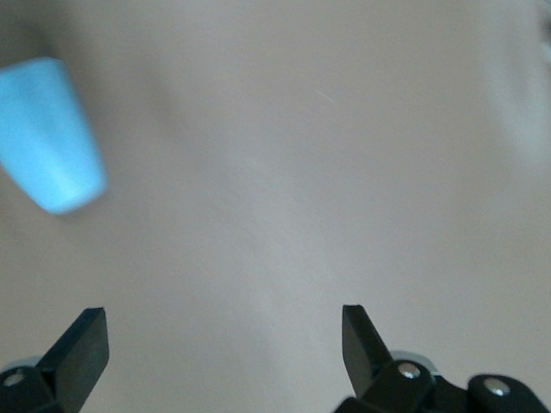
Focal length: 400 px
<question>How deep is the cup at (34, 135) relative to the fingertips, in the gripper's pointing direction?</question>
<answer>12.4cm or so.</answer>
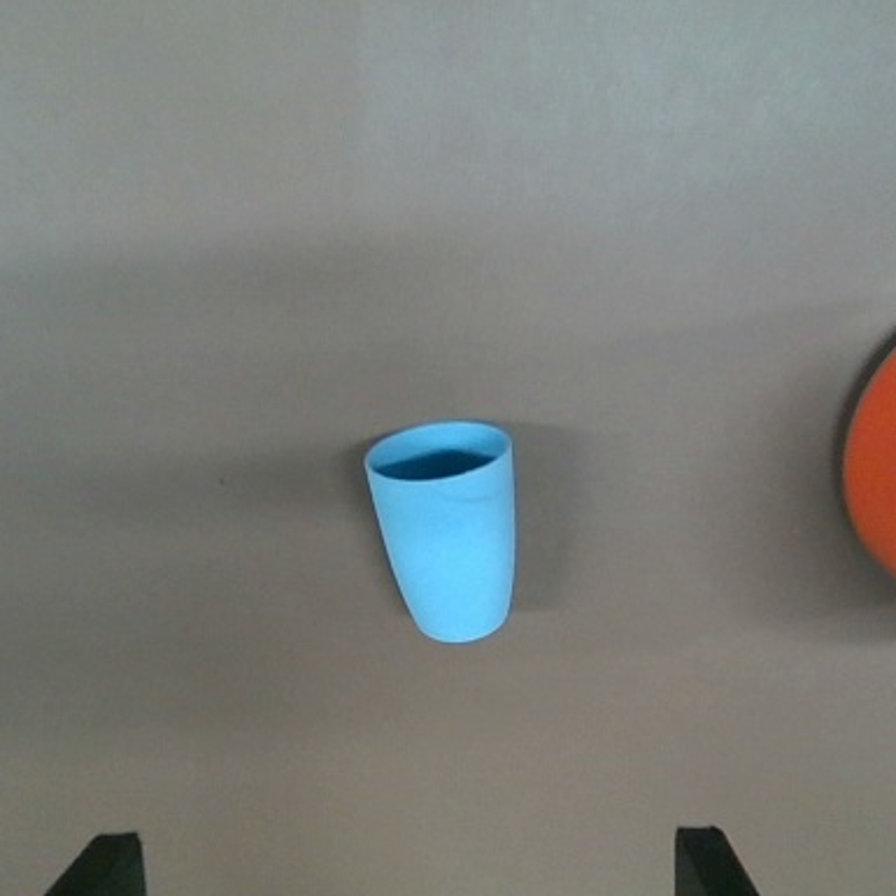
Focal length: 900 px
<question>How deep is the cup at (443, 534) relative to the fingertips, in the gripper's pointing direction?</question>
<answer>29.7cm or so.</answer>
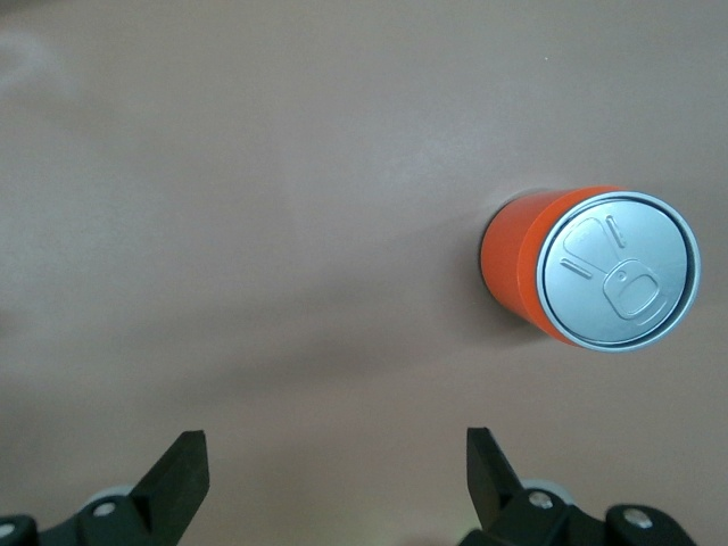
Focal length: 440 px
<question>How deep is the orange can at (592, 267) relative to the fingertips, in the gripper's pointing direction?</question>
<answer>28.8cm or so.</answer>
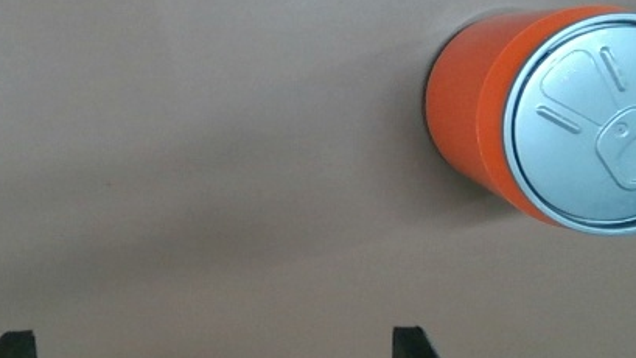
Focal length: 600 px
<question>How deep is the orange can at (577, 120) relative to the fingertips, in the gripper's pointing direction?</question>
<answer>28.4cm or so.</answer>
